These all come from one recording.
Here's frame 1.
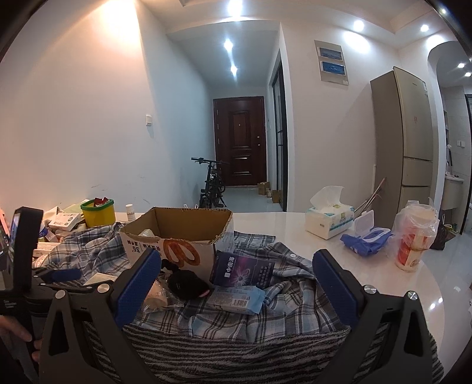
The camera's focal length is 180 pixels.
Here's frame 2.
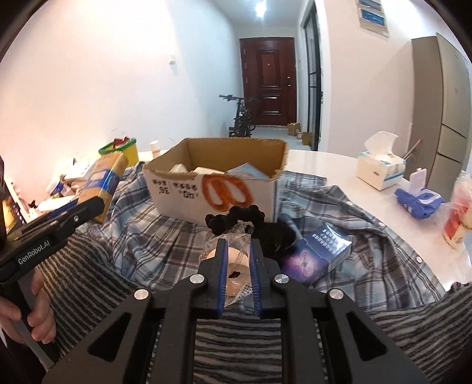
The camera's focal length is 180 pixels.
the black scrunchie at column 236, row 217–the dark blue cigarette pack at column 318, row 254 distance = 0.09 m
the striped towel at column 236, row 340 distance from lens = 0.12 m
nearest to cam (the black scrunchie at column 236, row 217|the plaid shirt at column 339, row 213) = the black scrunchie
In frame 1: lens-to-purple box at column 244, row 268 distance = 0.25 m
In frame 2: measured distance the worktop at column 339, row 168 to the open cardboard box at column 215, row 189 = 0.37 m
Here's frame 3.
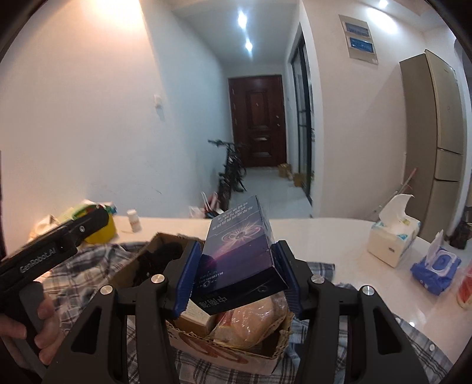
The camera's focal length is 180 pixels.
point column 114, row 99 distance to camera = 0.74 m
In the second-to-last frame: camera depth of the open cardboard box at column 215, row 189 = 0.22 m
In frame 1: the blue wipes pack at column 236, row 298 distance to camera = 0.22 m
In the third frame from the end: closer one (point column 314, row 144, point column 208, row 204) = point column 314, row 144
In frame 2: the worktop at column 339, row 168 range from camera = 0.42 m
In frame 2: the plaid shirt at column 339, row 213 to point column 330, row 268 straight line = 0.13 m
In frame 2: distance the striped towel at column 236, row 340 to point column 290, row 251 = 0.11 m
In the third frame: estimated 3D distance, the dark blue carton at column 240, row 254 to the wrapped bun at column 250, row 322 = 0.09 m
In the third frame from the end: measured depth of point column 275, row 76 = 2.43 m
